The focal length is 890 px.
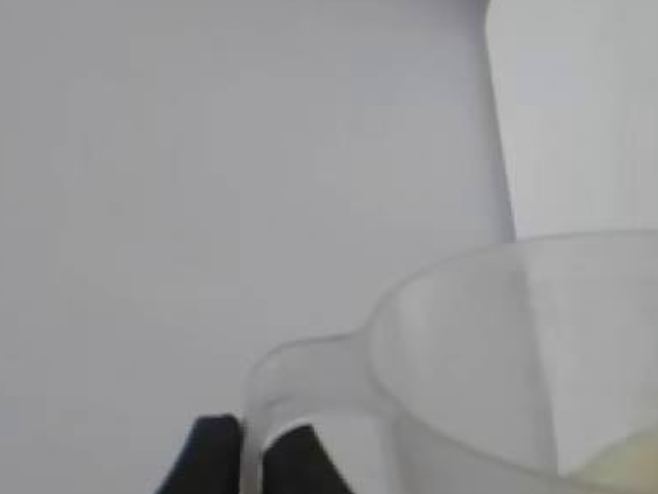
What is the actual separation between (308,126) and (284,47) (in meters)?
0.083

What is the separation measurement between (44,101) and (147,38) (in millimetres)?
108

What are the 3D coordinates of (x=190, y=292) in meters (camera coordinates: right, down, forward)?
(-0.094, 0.031, 0.601)

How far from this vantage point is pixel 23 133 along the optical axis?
62.0 centimetres

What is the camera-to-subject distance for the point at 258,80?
722 mm

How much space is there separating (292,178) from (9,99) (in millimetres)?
215

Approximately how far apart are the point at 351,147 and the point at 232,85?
107 millimetres

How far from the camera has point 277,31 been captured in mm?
757

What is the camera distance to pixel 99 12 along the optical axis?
27.57 inches

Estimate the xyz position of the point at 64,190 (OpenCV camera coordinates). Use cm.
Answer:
(-18.3, -3.9, 60.8)

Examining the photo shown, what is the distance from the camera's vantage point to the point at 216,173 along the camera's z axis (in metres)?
0.660

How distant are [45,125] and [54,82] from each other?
0.042 m

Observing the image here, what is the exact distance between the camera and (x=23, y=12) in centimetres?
67.3

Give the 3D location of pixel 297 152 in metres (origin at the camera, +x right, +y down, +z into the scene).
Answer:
(-0.024, -0.073, 0.696)

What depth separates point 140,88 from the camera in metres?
0.676

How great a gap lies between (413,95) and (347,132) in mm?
81

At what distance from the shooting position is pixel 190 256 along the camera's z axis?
2.019 feet

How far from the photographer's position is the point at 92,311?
569 mm
